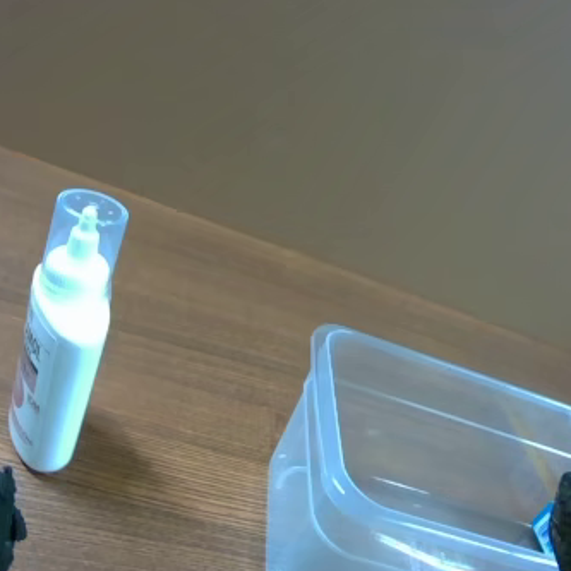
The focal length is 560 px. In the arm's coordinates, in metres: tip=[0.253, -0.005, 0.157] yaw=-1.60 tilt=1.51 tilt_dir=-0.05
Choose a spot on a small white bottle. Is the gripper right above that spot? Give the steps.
Small white bottle: at (71, 283)
Where the gripper would land: below the image
Offset right in the image ≈ -0.072 m
Offset up in the image ≈ 0.143 m
Image right, in the arm's axes = (cos(yaw), sin(yaw)) = (cos(-1.60), sin(-1.60)) = (-0.029, -1.000)
Image up, in the arm's axes = (-sin(yaw), cos(yaw)) = (1.000, -0.029)
Move = offset right · image right + offset up · image up = -0.072 · (-0.029, -1.000) + 0.143 · (1.000, -0.029) = (0.145, 0.068) m
New position = tip + move = (0.253, -0.005) + (0.145, 0.068) = (0.398, 0.063) m
Distance to move = √(0.145² + 0.068²) = 0.160 m
Lined up (within 0.02 m)? 0.160 ≥ 0.02, so no
